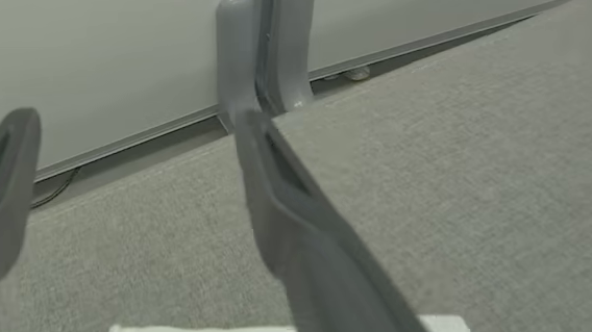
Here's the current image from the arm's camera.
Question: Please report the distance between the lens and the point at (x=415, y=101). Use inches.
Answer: 11.1 inches

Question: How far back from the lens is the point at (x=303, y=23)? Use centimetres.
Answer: 53.2 centimetres

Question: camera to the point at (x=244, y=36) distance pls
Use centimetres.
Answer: 51.0 centimetres

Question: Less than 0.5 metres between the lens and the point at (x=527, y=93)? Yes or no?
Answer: yes

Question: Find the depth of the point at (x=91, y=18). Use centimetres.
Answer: 40.5 centimetres

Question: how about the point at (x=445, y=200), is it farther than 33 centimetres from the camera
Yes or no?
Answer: no

